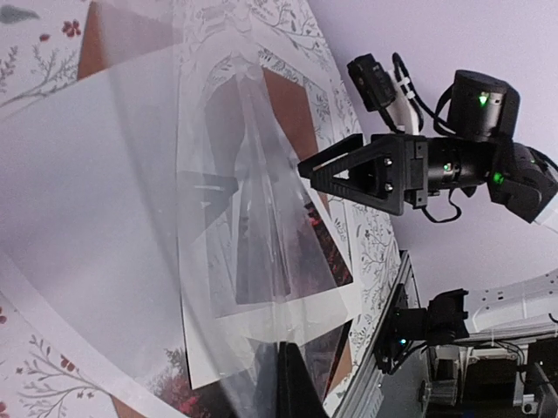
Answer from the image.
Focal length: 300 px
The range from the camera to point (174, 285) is 19 cm.
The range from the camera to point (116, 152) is 18 cm.
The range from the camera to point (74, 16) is 15 cm.
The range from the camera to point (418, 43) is 48 cm.
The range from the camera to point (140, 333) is 16 cm.
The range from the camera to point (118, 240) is 17 cm.
